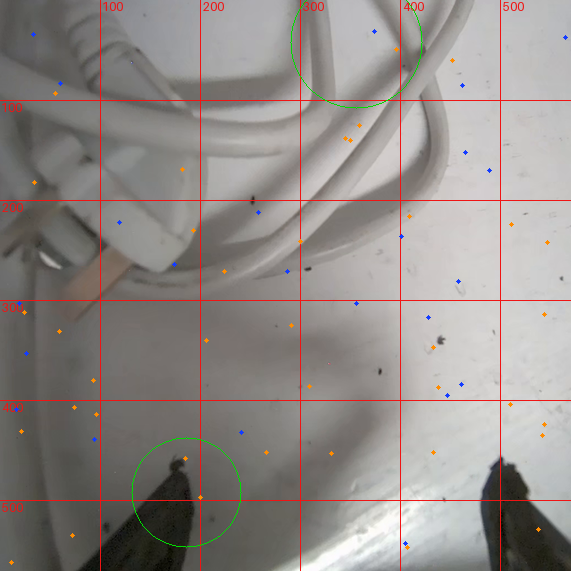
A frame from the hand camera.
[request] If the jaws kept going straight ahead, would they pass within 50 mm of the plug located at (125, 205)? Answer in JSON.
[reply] {"value": false}
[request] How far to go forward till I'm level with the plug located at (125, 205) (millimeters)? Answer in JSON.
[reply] {"value_mm": 10}
